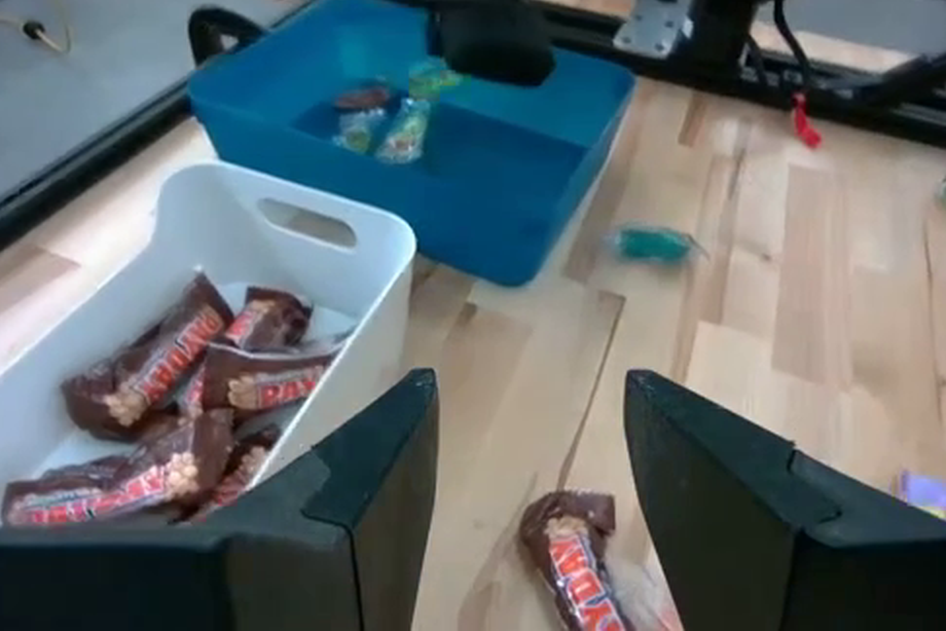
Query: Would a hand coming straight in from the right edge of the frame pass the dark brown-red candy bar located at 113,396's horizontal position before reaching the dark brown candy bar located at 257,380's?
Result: No
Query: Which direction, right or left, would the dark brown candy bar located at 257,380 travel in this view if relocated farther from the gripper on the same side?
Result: Left
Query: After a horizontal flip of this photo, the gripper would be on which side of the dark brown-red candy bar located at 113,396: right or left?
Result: Left
